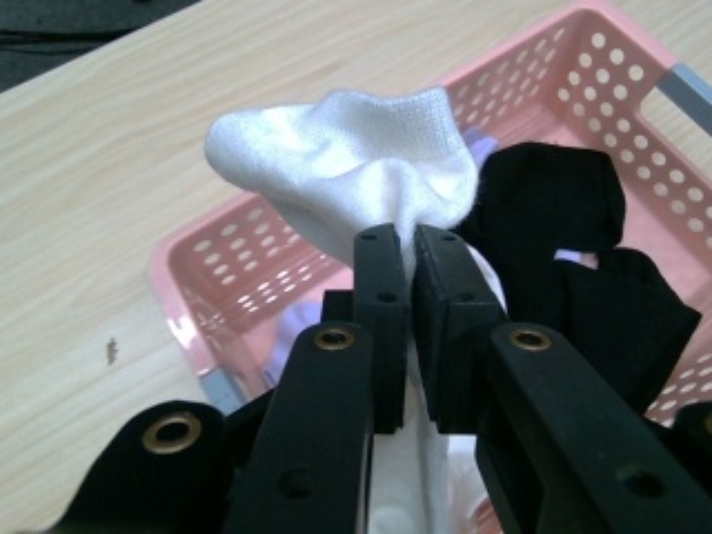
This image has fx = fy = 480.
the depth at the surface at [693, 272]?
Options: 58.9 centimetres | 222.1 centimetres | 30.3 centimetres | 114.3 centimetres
30.3 centimetres
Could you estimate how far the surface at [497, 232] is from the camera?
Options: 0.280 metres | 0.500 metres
0.280 metres
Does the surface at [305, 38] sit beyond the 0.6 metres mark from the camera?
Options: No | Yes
No
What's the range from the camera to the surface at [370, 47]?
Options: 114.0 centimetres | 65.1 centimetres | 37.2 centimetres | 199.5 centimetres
37.2 centimetres
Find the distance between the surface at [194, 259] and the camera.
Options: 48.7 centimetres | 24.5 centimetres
24.5 centimetres
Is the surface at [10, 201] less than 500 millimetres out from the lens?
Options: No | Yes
Yes
